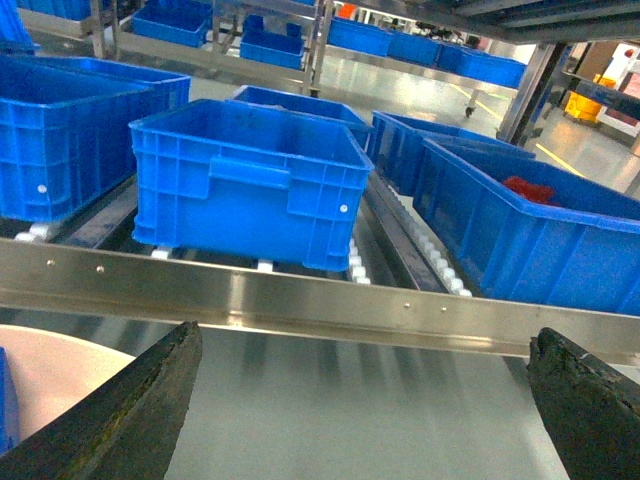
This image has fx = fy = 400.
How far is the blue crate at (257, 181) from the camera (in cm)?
52.7
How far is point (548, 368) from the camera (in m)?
0.090
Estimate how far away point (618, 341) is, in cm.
65.3
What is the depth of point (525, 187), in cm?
92.2
